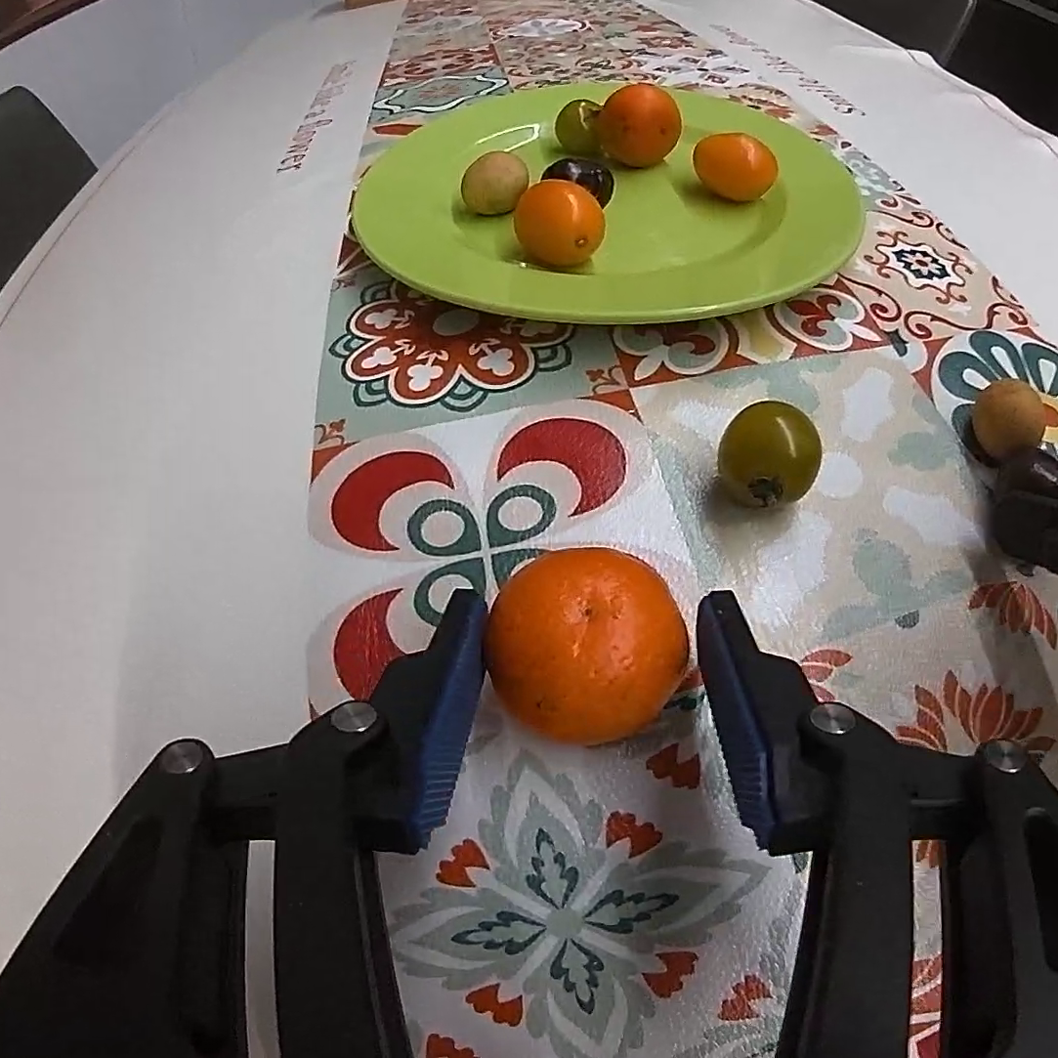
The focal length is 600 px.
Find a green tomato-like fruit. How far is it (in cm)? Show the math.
Pixel: (768, 451)
Edge pixels: (769, 400), (769, 507)
Span in the image = 507 - 400 = 107 px
Physical span ≈ 2.7 cm
Distance from the camera = focal length * physical span / span in the image = 600 * 2.7 / 107 = 15.1 cm
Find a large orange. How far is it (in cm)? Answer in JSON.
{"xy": [587, 645], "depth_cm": 10.2}
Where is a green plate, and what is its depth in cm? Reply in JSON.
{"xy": [658, 269], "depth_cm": 21.0}
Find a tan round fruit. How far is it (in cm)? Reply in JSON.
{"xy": [1007, 417], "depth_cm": 15.0}
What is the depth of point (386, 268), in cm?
19.0
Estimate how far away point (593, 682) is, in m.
0.100
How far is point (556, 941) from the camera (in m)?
0.093
